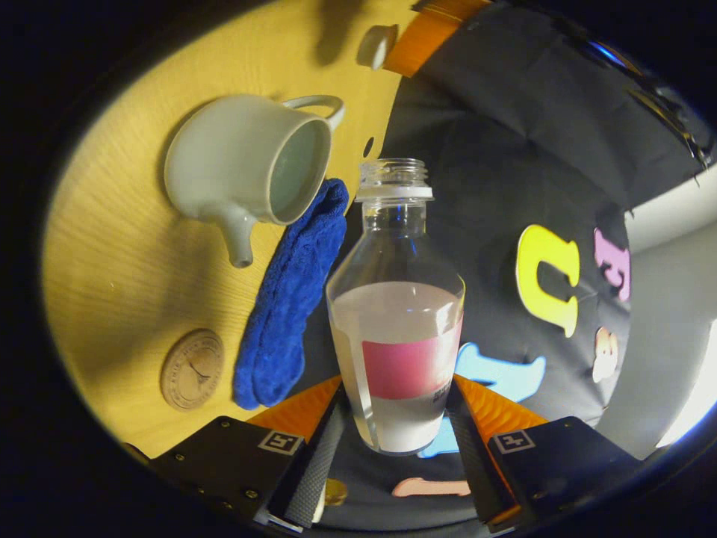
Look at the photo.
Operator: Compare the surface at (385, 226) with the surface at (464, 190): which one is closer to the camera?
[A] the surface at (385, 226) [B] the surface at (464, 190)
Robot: [A] the surface at (385, 226)
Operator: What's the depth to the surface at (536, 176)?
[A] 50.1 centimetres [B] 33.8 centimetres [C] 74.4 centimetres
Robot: [A] 50.1 centimetres
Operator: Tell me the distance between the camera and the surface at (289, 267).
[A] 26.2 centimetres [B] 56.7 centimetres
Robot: [A] 26.2 centimetres
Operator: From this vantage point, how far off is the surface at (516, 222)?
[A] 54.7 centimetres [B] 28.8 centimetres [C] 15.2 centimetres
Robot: [A] 54.7 centimetres
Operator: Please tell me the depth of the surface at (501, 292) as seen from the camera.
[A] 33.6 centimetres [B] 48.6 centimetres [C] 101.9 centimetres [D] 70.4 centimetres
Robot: [B] 48.6 centimetres
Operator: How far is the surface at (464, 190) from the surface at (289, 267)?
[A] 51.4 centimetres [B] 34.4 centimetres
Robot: [A] 51.4 centimetres
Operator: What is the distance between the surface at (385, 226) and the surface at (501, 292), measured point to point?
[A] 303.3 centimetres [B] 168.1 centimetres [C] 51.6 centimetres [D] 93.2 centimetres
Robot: [C] 51.6 centimetres
